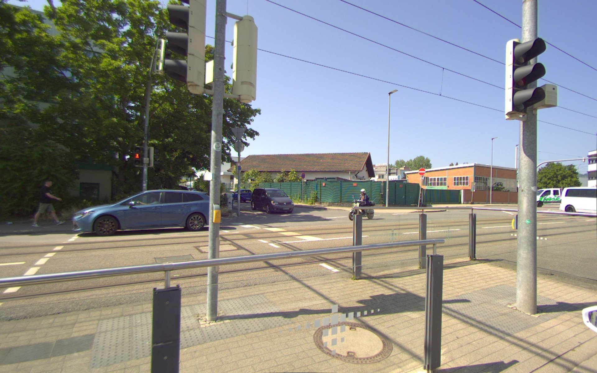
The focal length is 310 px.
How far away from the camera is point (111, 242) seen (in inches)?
285

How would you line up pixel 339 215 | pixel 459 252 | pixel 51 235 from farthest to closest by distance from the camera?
pixel 339 215, pixel 51 235, pixel 459 252

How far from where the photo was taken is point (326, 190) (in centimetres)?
2696

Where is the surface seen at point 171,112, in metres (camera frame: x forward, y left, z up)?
(16.46, 6.96, 3.95)

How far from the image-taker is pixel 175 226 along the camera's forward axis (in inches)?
462

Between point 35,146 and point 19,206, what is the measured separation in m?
2.65

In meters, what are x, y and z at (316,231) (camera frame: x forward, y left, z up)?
(9.86, -0.49, -1.32)

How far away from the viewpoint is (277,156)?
51774 millimetres

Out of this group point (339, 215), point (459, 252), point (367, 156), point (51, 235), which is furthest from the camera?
point (367, 156)

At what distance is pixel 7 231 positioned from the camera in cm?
1025

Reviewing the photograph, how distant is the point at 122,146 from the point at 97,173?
5.38 m

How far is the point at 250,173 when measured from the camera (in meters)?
45.3

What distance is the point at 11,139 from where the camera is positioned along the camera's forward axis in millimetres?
11688

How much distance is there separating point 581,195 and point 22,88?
31257mm

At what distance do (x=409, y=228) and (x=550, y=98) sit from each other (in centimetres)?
746

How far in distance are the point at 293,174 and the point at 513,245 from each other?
137 feet

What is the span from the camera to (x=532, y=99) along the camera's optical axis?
3.57m

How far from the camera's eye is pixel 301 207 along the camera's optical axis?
23.3m

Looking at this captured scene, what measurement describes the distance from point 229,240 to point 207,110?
4.97 metres

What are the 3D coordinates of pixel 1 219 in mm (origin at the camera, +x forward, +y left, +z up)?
(11852, 11593, -1134)

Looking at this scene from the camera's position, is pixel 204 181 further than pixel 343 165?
No

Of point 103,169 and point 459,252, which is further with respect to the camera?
point 103,169

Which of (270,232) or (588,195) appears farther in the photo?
(588,195)
